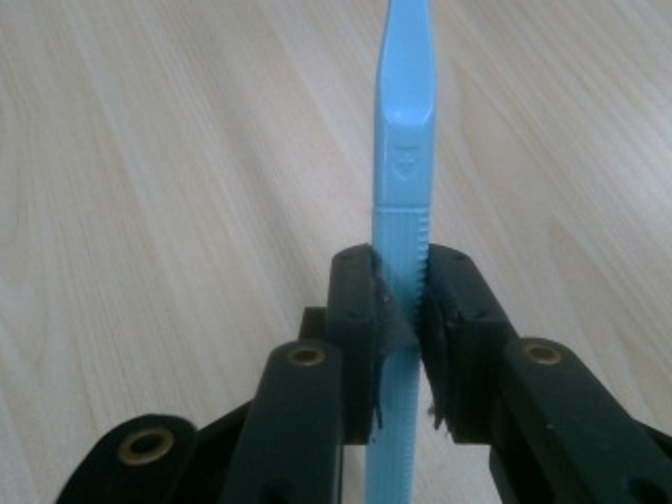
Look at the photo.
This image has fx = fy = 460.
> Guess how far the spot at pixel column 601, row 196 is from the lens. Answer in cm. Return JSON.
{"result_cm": 19.1}
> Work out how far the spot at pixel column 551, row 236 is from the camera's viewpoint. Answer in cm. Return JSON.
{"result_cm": 18.3}
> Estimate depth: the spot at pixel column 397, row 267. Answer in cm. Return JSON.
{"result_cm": 8.7}
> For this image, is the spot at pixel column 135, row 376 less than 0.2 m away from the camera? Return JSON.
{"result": true}
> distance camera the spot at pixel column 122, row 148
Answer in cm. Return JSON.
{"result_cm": 18.5}
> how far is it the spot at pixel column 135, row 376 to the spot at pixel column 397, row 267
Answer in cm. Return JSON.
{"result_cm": 11.3}
